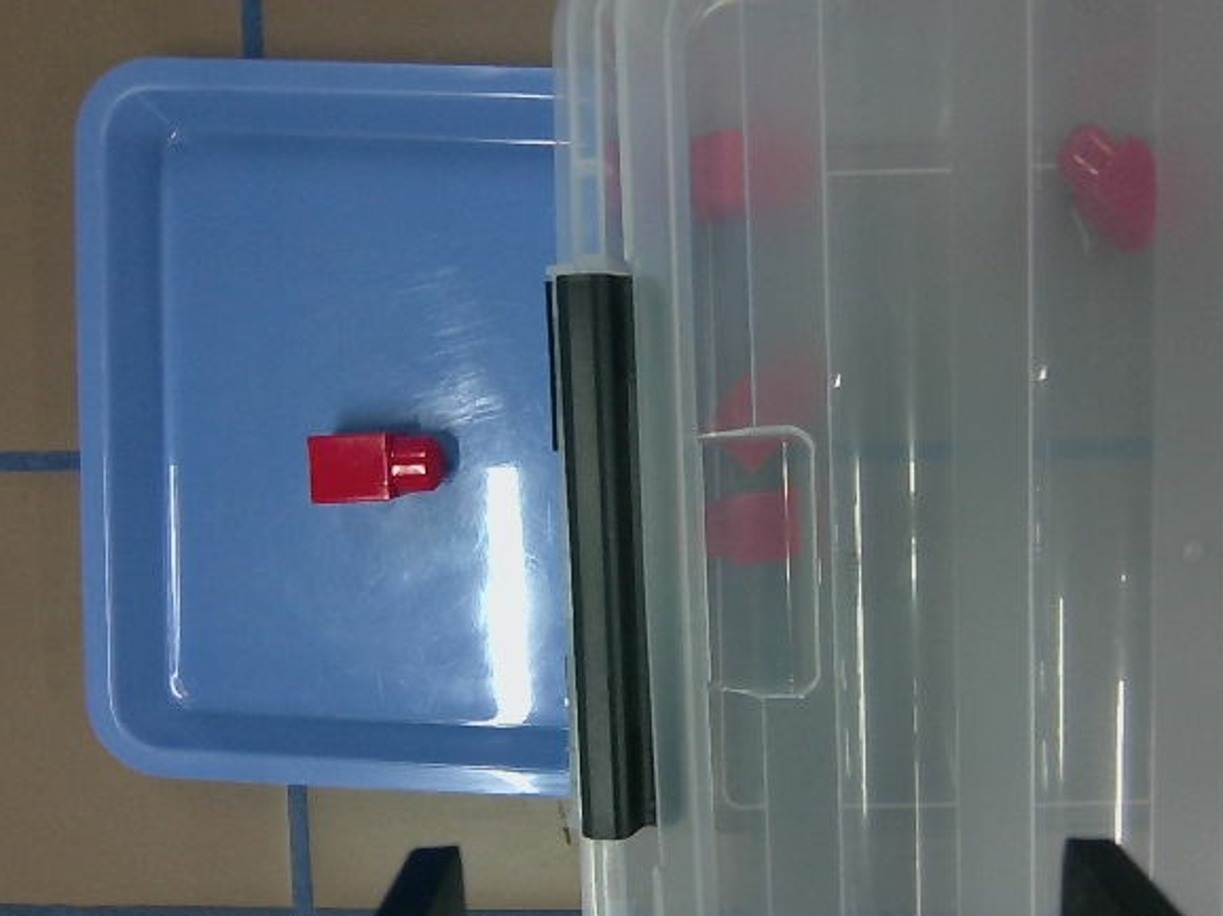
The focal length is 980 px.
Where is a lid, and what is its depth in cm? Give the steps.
Position in the image: (316, 242)
Endpoints: (316, 64), (325, 781)
Apparent size = √((325 − 316)² + (781 − 64)²) = 717 px
Physical size ≈ 33.0 cm
Distance from the camera = focal length × physical size / apparent size = 980 × 33.0 / 717 = 45.1 cm
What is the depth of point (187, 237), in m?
0.47
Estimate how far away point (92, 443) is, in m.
0.45
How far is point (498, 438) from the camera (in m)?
0.47
